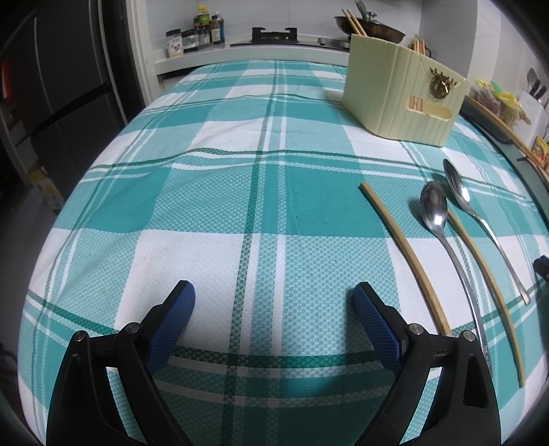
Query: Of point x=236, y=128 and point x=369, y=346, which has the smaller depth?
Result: point x=369, y=346
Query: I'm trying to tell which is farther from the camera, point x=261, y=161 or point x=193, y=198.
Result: point x=261, y=161
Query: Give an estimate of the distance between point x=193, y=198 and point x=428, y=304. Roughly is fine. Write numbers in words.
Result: one hundred eighty-nine millimetres
